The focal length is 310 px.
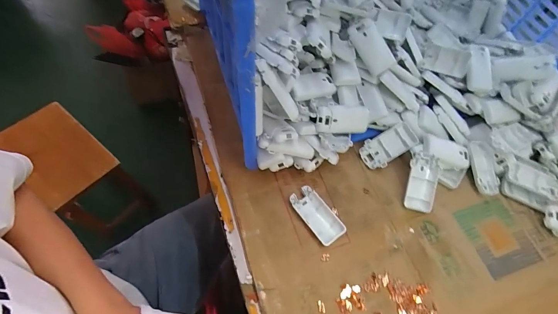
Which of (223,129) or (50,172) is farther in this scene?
(50,172)

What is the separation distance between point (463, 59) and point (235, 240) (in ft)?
1.603

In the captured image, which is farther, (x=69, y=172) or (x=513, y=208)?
(x=69, y=172)

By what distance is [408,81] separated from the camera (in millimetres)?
539

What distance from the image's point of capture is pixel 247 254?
0.452 m

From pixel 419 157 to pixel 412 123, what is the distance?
66 millimetres

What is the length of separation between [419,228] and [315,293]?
0.197 m

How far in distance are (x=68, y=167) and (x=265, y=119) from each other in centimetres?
61.4

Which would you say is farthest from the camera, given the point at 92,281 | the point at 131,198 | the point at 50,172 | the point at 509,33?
the point at 131,198

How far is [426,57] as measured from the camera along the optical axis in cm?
58.4

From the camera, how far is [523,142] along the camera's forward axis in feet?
1.825

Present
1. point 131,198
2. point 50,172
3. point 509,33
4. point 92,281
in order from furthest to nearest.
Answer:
point 131,198 → point 50,172 → point 509,33 → point 92,281

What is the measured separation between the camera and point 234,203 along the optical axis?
491mm

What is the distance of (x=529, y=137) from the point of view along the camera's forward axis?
0.559 metres

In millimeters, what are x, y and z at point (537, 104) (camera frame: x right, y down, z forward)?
(461, -94, 548)

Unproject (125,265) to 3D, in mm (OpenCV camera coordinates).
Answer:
(-279, 197, 559)

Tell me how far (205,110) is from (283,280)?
0.325 metres

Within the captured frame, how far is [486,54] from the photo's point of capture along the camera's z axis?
1.820ft

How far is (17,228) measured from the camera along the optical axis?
335 millimetres

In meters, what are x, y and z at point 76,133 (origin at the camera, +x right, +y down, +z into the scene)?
(-0.551, -0.065, 0.838)

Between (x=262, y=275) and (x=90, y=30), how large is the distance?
1086 millimetres

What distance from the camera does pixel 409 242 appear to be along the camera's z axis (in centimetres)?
47.9

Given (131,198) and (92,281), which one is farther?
(131,198)
